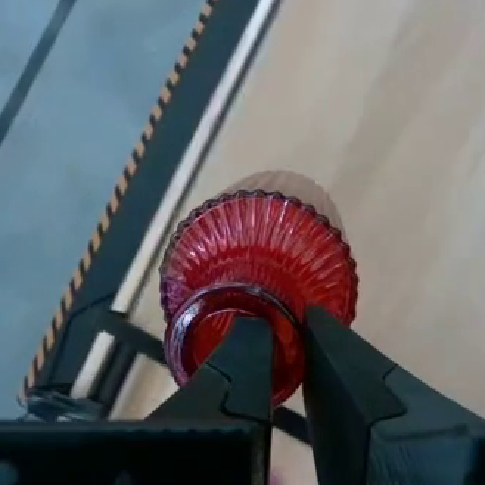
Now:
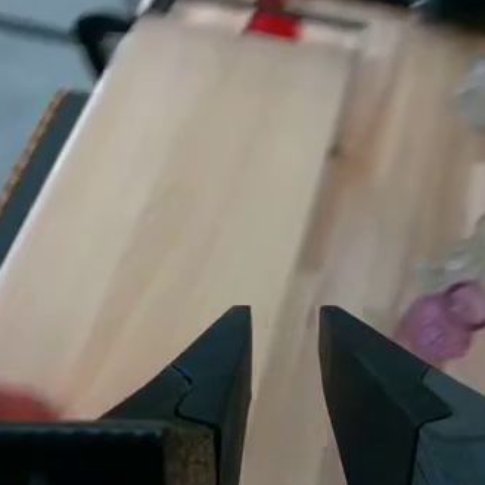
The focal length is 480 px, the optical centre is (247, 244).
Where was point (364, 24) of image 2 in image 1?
out of view
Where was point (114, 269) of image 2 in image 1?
[362, 103]
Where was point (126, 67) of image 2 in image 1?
out of view
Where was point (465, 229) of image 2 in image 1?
out of view
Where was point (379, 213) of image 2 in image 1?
out of view
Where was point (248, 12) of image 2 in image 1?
out of view
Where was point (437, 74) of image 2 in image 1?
out of view
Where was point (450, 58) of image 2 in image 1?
out of view
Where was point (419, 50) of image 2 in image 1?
out of view
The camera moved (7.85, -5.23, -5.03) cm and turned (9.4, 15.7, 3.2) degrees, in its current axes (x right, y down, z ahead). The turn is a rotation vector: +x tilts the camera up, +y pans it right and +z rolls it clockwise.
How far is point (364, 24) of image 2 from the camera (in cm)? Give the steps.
Match in image 1: out of view, so can't triangulate
Estimated depth ≈ 60.2 cm
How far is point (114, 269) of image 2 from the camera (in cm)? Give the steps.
Match in image 1: (362, 103)
Lens distortion: small
Without the rotation = (362, 103) rotated by (-9.4, -15.7, -3.2) degrees = (221, 186)
Shift in x = 221 − 114 = 107 px
Pixels from centre = 221 − 247 = -26 px
Depth = (focal length × move right − pixels from centre × move ahead) / shift = (480 × 7.85 − (-26) × (-5.03)) / 107 = (3768 − 130.78) / 107 = 3637.22 / 107 = 34.0 cm
